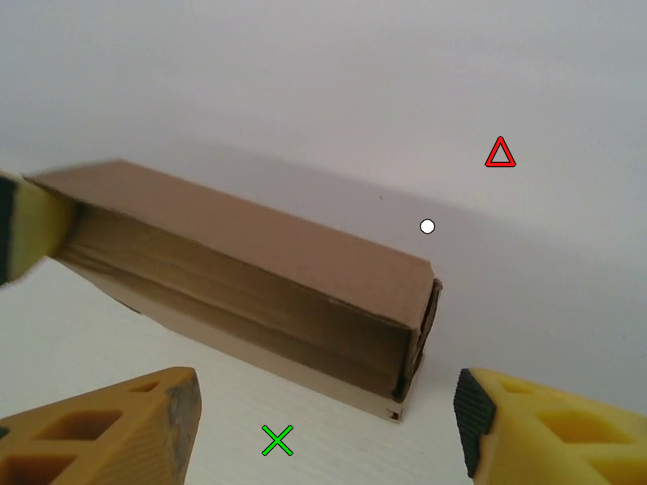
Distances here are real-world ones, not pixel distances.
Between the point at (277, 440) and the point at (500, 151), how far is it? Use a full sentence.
In the real scene, the point at (500, 151) and the point at (277, 440) are separated by 0.221 metres, point to point.

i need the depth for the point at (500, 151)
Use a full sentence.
Measured from the camera, the point at (500, 151) is 0.257 metres away.

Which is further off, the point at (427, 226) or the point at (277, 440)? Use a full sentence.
Ranking the point at (427, 226) and the point at (277, 440) by depth, the farther comes out as the point at (427, 226).

